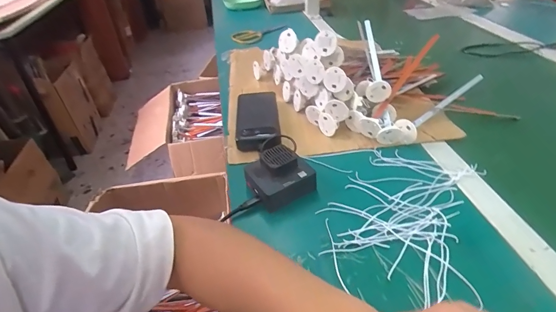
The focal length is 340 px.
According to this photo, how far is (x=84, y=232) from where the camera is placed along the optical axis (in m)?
0.278

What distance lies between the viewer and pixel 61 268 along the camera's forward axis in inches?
9.68

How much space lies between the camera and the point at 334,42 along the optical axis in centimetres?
53.9

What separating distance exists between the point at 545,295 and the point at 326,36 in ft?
1.412

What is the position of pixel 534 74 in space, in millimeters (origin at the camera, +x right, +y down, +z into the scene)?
(554, -175, 728)

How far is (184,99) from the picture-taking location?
5.661 ft

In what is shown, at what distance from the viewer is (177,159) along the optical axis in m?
1.360

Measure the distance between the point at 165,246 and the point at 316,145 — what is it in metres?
0.301

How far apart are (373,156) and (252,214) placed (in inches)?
7.97

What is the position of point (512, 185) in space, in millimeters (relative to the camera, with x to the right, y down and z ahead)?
(320, 40, 461)

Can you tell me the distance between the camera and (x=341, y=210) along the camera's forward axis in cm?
42.5

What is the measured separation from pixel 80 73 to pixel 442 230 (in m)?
2.429

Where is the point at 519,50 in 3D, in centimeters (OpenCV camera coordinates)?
(59.2, -26.0, 83.0)

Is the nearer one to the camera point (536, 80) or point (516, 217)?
point (516, 217)

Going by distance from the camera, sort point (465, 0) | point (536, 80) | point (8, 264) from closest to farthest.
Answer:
1. point (8, 264)
2. point (536, 80)
3. point (465, 0)

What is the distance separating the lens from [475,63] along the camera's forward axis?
803mm

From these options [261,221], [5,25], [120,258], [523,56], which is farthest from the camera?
[5,25]

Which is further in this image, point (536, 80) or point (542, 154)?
point (536, 80)

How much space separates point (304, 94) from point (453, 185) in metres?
0.286

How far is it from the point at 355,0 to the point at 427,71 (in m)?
0.863

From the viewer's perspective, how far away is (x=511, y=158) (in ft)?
1.646

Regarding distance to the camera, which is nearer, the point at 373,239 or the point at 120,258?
the point at 120,258

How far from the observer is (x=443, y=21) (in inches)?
42.18
